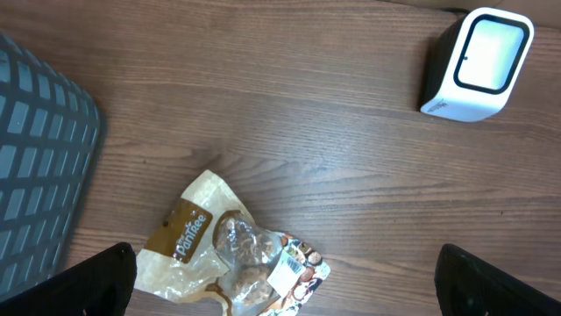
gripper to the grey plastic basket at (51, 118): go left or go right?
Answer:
Left
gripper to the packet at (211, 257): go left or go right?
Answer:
Left
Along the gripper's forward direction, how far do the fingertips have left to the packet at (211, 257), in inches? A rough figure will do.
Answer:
About 7 in
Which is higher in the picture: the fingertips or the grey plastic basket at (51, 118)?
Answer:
The grey plastic basket at (51, 118)
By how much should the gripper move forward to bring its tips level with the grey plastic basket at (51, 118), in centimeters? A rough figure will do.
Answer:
About 19 cm
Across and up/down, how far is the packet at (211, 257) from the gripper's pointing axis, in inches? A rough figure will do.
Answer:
Left: 3 in / down: 7 in
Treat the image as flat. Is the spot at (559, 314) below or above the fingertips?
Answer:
Below
